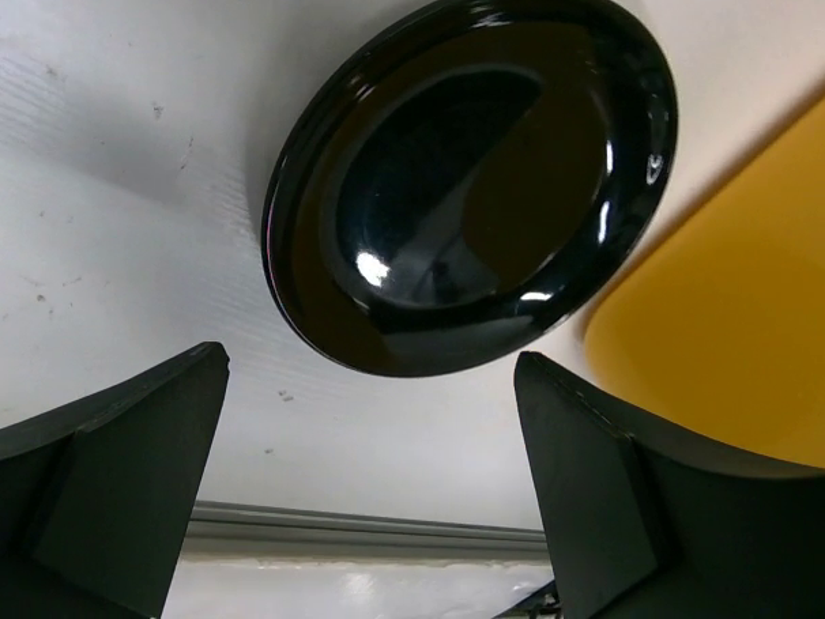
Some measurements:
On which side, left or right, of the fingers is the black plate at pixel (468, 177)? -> Pretty sure it's right.
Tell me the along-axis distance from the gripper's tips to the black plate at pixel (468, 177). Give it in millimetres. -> 63 mm or so.
